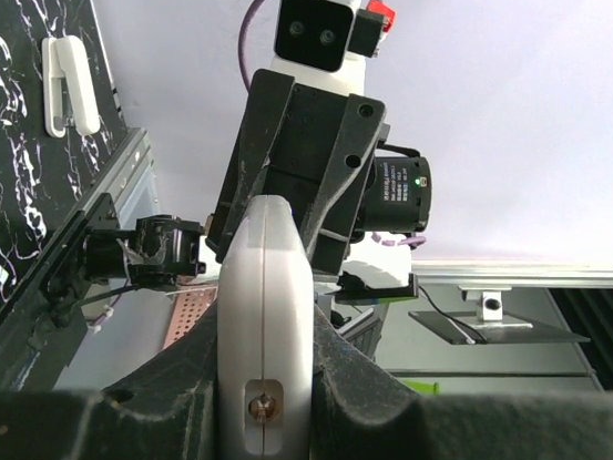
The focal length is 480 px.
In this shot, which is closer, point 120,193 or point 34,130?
point 34,130

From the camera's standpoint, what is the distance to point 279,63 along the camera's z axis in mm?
281

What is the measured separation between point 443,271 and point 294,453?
2.988 ft

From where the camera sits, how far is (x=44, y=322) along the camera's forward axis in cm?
49.5

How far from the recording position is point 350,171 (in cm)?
24.2

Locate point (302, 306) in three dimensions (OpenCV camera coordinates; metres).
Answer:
(-0.001, 0.013, 0.081)

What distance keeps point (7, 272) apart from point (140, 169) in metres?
0.38

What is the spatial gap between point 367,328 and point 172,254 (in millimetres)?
504

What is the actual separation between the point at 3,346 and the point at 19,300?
4.6cm

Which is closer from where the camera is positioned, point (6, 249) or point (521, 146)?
point (6, 249)

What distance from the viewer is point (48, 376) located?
49.9cm

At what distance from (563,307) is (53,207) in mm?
4120

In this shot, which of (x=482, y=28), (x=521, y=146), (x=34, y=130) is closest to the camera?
(x=34, y=130)

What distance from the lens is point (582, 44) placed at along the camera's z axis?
0.70m

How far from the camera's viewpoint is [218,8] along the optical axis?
679mm

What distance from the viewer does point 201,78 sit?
74.3 cm

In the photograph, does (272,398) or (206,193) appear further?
(206,193)

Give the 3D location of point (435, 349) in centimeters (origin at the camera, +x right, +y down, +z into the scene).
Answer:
(89.0, 83.7, 338.8)

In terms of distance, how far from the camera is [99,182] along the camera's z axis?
63.5cm

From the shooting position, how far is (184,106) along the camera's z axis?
2.539 feet

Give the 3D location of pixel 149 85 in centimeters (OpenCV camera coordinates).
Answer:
(-25.2, -23.0, 75.4)

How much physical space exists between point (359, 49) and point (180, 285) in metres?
0.40

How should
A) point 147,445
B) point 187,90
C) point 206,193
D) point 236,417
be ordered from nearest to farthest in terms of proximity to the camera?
point 147,445
point 236,417
point 187,90
point 206,193
